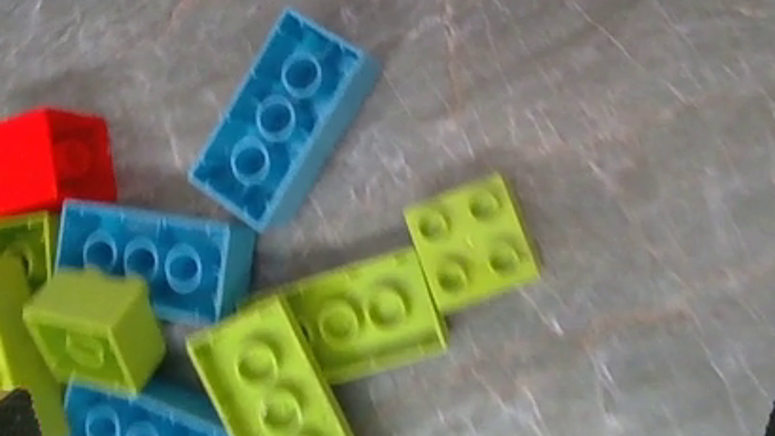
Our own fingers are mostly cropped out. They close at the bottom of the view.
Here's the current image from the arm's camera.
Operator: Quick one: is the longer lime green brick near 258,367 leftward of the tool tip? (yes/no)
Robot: yes
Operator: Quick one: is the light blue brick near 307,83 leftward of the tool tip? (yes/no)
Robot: yes
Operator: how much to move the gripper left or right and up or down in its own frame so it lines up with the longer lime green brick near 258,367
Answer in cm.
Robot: left 4.3 cm / down 8.6 cm
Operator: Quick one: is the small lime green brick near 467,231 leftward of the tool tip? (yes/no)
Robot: no
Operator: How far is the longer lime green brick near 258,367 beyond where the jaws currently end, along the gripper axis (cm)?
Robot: approx. 10.5 cm
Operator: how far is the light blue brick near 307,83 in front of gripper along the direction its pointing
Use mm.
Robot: approx. 156 mm
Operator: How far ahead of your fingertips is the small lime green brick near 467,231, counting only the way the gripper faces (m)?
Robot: approx. 0.116 m
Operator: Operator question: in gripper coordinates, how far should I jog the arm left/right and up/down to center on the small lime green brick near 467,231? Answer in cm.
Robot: right 2.0 cm / down 4.4 cm
